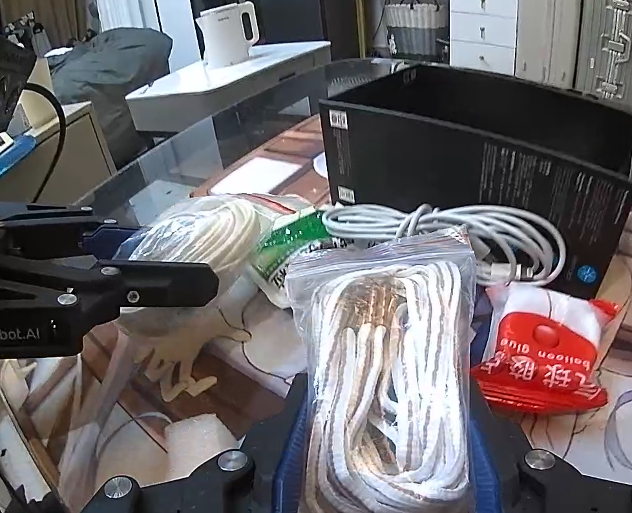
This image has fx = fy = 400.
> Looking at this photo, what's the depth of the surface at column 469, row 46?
1.675 meters
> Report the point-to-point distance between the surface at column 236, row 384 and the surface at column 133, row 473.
0.064 meters
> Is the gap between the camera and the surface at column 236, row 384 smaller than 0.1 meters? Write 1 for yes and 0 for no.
0
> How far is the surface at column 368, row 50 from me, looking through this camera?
2.232 meters
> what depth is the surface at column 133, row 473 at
0.139 meters
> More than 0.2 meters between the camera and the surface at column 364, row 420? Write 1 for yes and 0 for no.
0
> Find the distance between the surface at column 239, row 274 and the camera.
0.184 meters
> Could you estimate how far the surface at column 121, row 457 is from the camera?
0.146 meters
